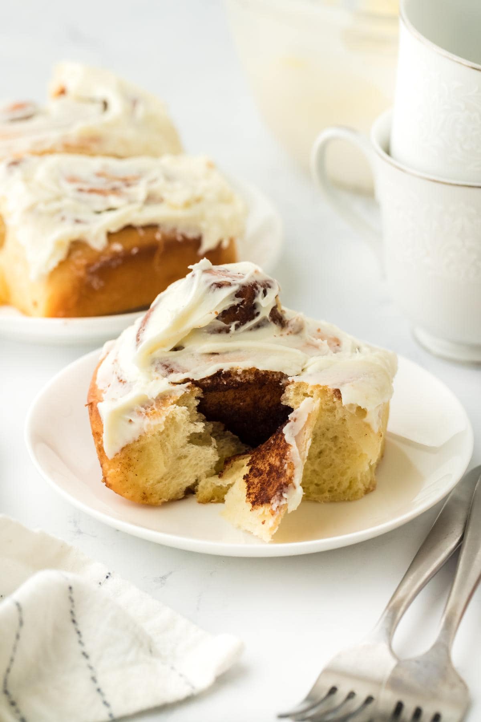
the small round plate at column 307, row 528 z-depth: 45.4 cm
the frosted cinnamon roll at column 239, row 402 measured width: 10.6 cm
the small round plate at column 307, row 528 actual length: 15.1 cm
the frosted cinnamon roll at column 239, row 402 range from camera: 47.6 cm
